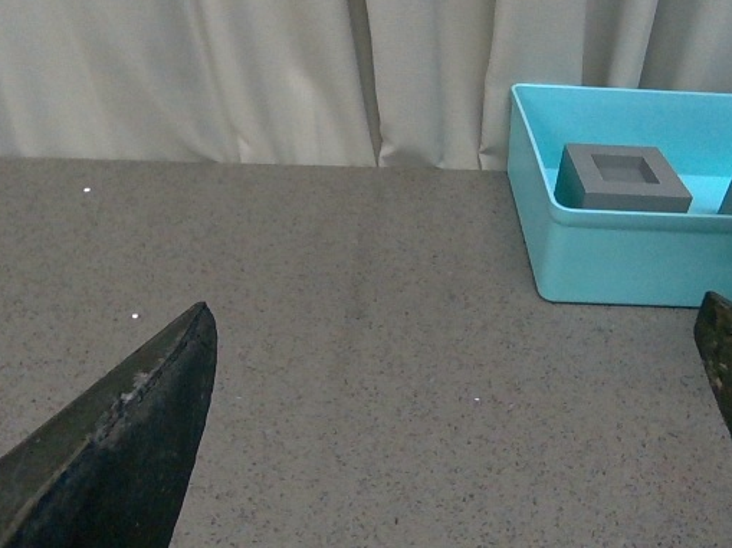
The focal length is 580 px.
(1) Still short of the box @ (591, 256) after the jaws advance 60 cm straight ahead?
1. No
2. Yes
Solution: 1.
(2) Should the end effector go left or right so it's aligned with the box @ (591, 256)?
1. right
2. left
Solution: 1.
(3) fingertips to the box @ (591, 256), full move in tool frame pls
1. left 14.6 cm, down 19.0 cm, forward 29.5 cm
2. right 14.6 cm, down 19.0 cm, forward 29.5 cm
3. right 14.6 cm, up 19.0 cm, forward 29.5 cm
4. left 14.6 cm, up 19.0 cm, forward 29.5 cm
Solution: 2.
